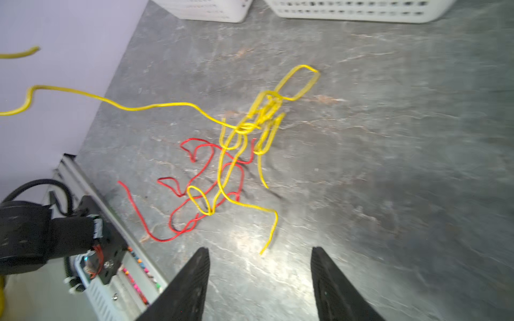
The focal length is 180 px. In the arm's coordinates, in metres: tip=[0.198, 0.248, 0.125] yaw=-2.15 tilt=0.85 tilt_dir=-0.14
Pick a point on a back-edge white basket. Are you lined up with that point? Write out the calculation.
Back-edge white basket: pixel (411, 11)
Spot straight below the gripper: (305, 232)
Offset right in the picture ≈ 0.122 m
Offset up in the picture ≈ 0.192 m
Picture right, in the arm's axes = (cos(yaw), sin(yaw)) = (cos(-2.15), sin(-2.15)) = (-0.547, -0.837)
Picture up, in the arm's axes = (-sin(yaw), cos(yaw)) = (0.837, -0.547)
Move = offset right · picture right + offset up · picture up = 0.122 · (-0.547, -0.837) + 0.192 · (0.837, -0.547) = (0.094, -0.207) m
Target = tip + move = (0.198, 0.248) + (0.094, -0.207) = (0.292, 0.041) m
Length of the move = √(0.094² + (-0.207)²) = 0.227 m
Lined up (within 0.02 m)? 0.227 ≥ 0.02, so no
